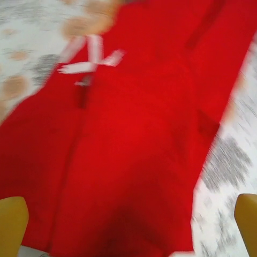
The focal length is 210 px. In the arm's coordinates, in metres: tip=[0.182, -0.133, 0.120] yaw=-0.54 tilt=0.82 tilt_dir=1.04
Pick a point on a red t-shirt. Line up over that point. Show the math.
Red t-shirt: pixel (130, 139)
Where the gripper would land: (131, 206)
Error right in the picture ≈ 0.001 m
Error up in the picture ≈ 0.057 m
Picture right, in the arm's axes = (cos(yaw), sin(yaw)) = (cos(-0.54), sin(-0.54)) = (0.858, -0.514)
Picture up, in the arm's axes = (-sin(yaw), cos(yaw)) = (0.514, 0.858)
Move = error right × picture right + error up × picture up = 0.001 × (0.858, -0.514) + 0.057 × (0.514, 0.858) = (0.030, 0.048) m
Goal = tip + move = (0.182, -0.133) + (0.030, 0.048) = (0.212, -0.085) m
Length of the move = √(0.030² + 0.048²) = 0.057 m
Lined up before moving (within 0.02 m)? 0.057 ≥ 0.02, so no
